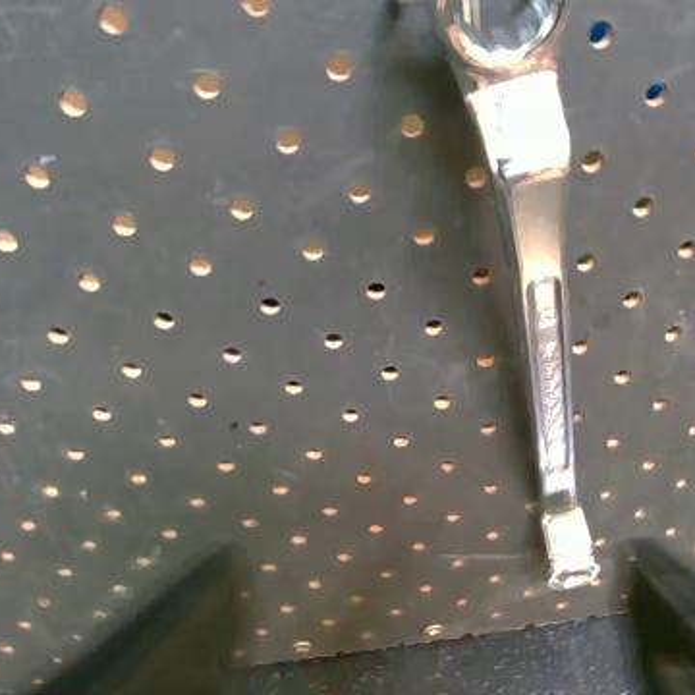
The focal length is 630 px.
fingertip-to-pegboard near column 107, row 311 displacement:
79mm to the left, 16mm up and 61mm forward
